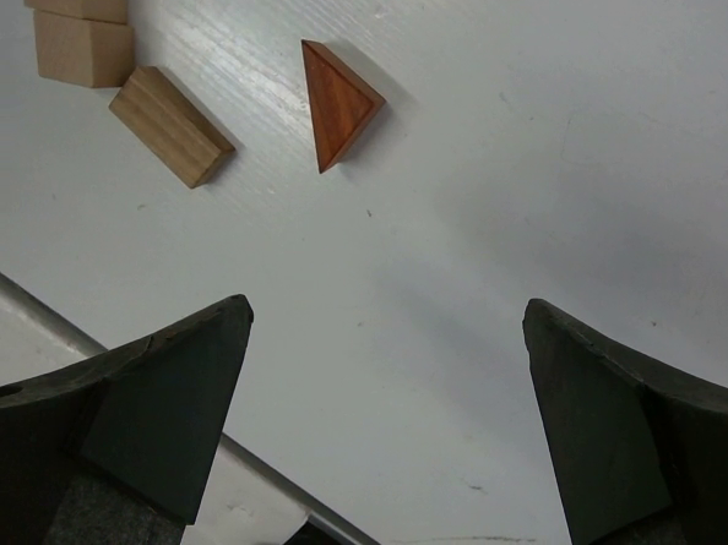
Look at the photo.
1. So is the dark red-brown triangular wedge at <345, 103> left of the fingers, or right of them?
left
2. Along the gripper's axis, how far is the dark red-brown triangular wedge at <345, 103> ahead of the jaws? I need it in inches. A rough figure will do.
4
